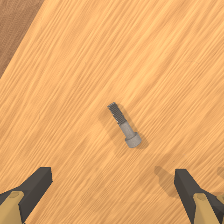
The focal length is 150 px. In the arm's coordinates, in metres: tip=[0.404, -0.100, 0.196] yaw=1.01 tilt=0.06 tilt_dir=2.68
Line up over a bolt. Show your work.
Bolt: pixel (125, 127)
Spot straight below the gripper: (121, 128)
Offset right in the image ≈ 0.007 m
Offset up in the image ≈ 0.004 m
Image right, in the arm's axes = (cos(yaw), sin(yaw)) = (cos(1.01), sin(1.01)) = (0.532, 0.847)
Image up, in the arm's axes = (-sin(yaw), cos(yaw)) = (-0.847, 0.532)
Move = offset right × image right + offset up × image up = 0.007 × (0.532, 0.847) + 0.004 × (-0.847, 0.532) = (0.000, 0.008) m
Target = tip + move = (0.404, -0.100) + (0.000, 0.008) = (0.404, -0.092) m
Length of the move = √(0.000² + 0.008²) = 0.008 m
Lined up before the move (within 0.02 m)? 0.008 < 0.02, so yes
